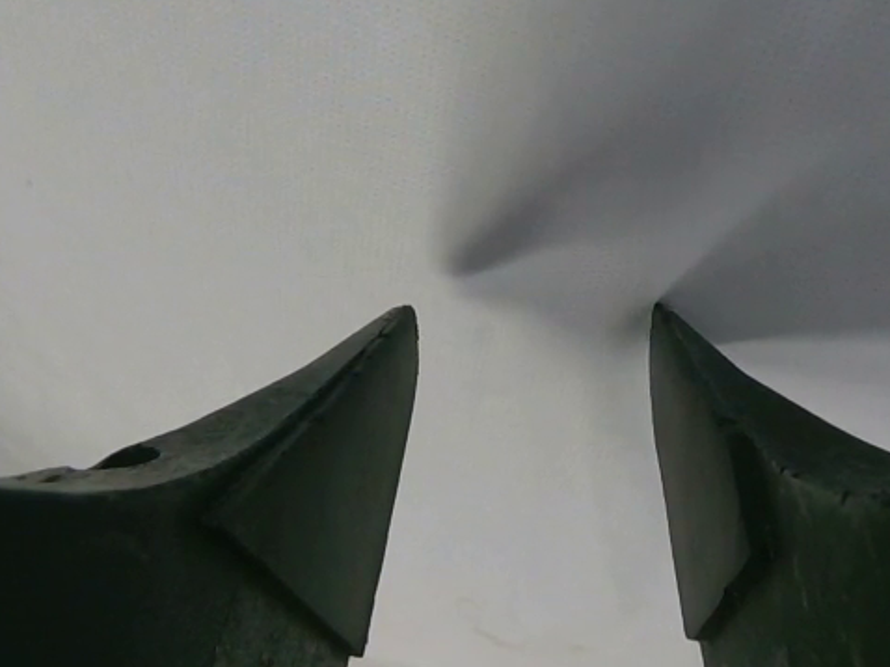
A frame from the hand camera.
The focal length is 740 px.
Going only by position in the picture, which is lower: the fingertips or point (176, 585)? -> point (176, 585)
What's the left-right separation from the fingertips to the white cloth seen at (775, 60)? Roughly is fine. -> 38 mm to the right
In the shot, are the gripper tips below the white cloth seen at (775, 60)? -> yes
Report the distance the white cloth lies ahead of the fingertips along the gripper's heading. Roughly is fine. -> 9 mm
